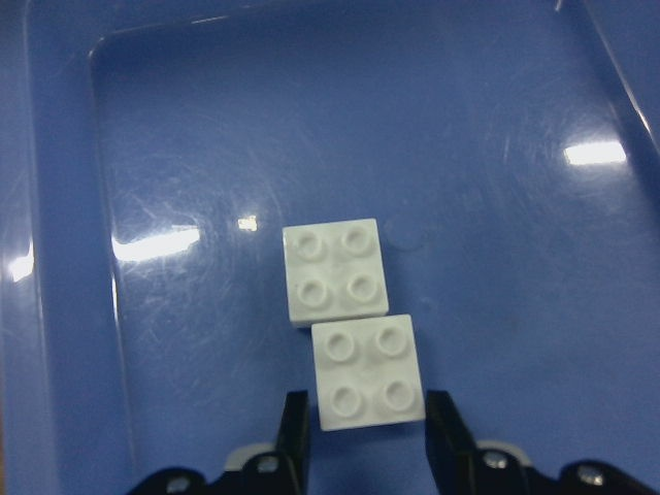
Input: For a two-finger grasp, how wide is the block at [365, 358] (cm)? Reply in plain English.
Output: 3.1 cm, roughly.
